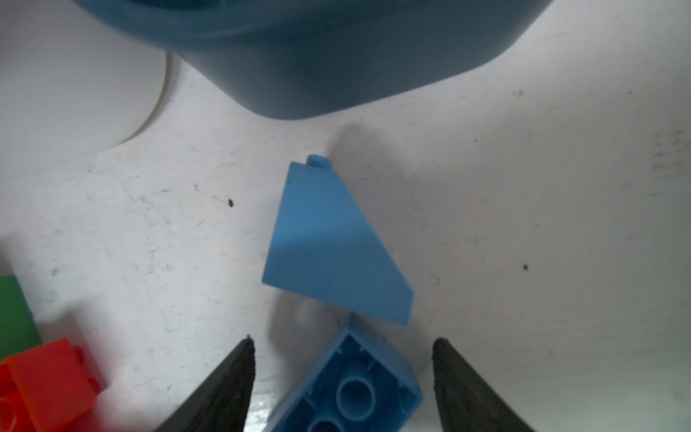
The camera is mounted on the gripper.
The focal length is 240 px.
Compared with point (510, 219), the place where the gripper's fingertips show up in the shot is lower.
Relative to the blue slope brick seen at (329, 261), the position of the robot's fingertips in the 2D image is lower.
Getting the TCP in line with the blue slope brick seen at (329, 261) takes 0.4 cm left and 4.0 cm up.
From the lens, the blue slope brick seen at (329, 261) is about 7.6 cm away.
